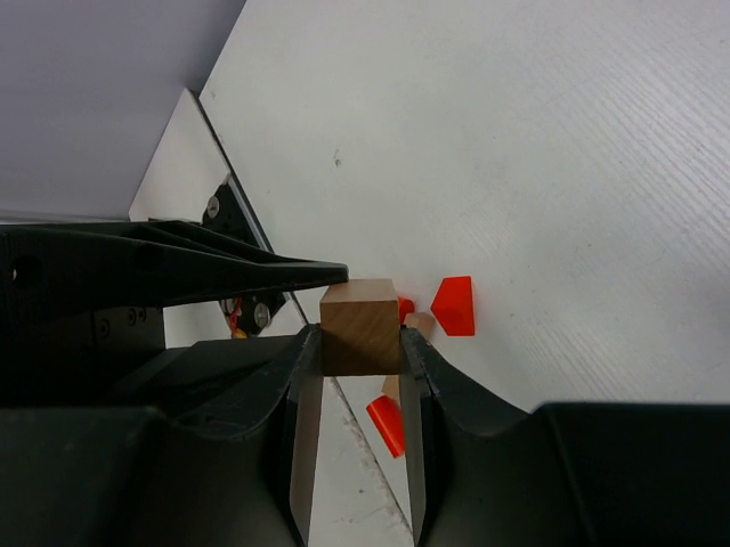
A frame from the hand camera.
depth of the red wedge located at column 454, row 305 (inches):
13.7
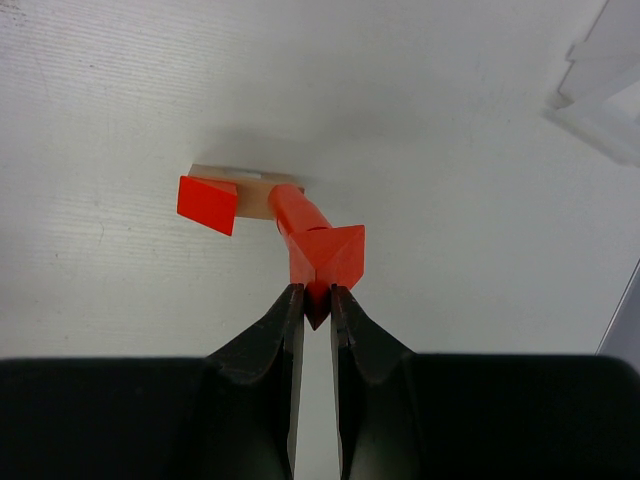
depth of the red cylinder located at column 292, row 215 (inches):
8.0
